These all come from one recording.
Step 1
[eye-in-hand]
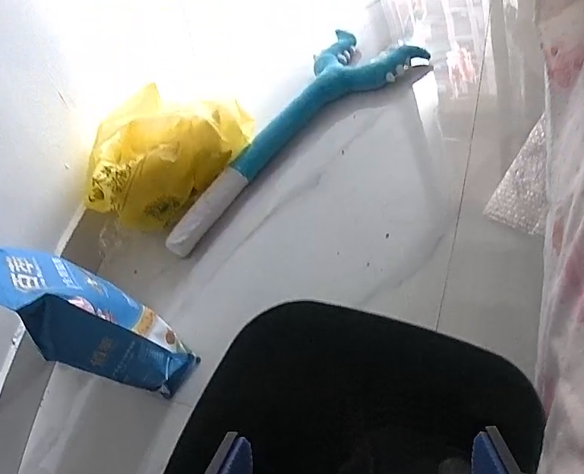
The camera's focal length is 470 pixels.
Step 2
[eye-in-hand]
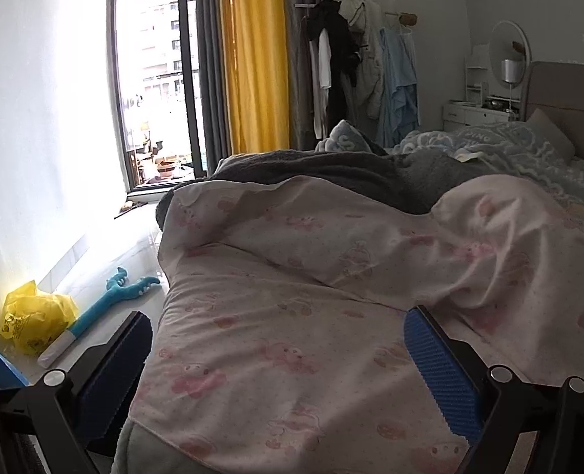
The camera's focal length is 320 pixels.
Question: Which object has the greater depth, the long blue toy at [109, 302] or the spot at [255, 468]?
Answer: The farther one is the long blue toy at [109, 302].

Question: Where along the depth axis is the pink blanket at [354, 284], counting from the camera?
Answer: It's roughly 46.0 centimeters from the lens.

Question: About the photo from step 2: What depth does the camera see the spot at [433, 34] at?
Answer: Around 201.5 centimeters.

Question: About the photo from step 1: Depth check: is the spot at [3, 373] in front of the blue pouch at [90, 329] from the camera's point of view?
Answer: no

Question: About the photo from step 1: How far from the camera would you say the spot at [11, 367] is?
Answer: 74.1 centimeters, roughly.

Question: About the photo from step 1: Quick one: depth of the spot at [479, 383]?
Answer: Around 25.2 centimeters.

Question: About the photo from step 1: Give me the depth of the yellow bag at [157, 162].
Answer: It's 80.0 centimeters away.

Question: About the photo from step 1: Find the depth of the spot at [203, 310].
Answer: Somewhere near 74.3 centimeters.

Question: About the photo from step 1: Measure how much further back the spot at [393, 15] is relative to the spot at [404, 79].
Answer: 19.1 centimeters behind.

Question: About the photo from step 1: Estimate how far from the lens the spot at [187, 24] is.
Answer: Approximately 111.3 centimeters.

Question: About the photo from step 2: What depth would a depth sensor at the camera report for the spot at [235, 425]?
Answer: 25.5 centimeters from the camera.

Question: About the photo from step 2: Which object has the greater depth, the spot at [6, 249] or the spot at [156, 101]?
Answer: The spot at [156, 101], it's more distant.

